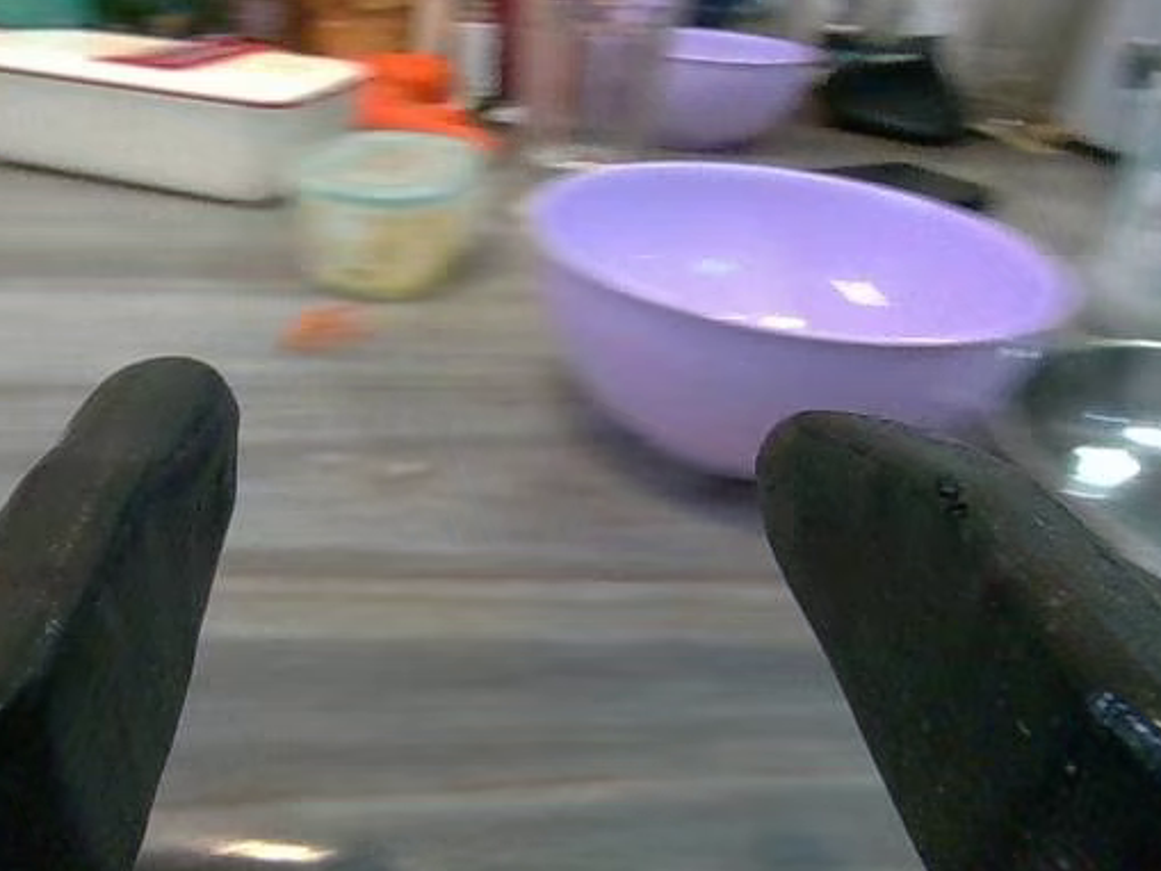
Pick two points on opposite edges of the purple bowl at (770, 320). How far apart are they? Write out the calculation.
Real span ~ 12.1 cm
Edge pixels: (555, 320), (1064, 320)
Apparent span = 1064 - 555 = 509 px
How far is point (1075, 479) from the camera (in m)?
0.247
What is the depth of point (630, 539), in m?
0.232
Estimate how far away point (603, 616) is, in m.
0.207
